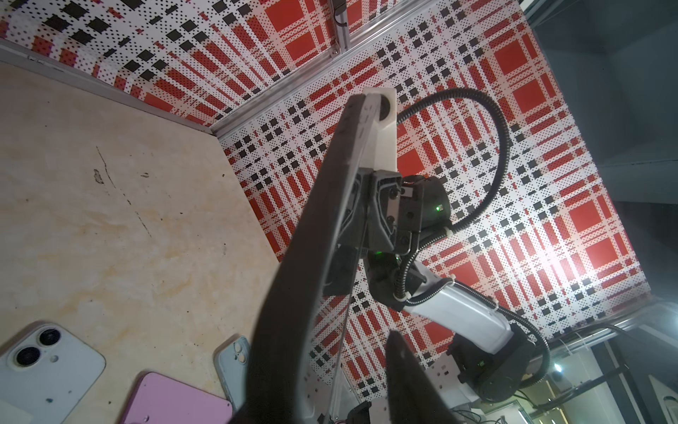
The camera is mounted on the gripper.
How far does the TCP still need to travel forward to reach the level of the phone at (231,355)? 0.198 m
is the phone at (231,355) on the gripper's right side no
